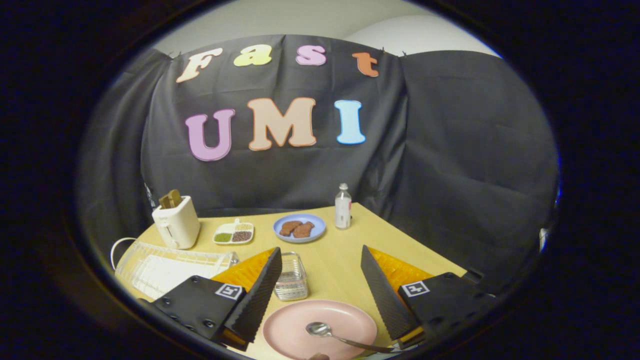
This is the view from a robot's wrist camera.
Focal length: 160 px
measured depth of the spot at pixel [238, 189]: 84.5 cm.
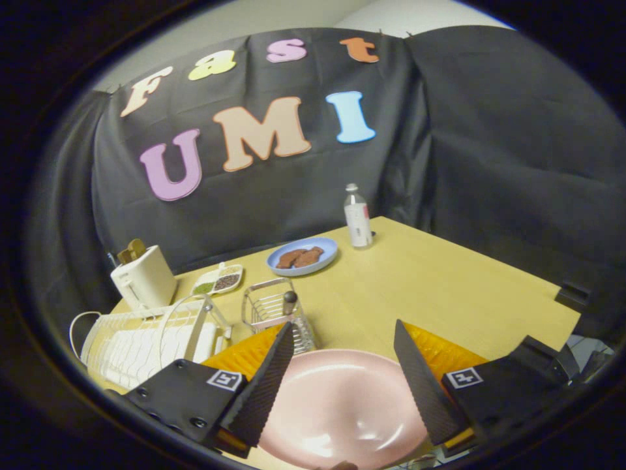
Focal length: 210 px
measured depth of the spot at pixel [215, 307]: 34.7 cm.
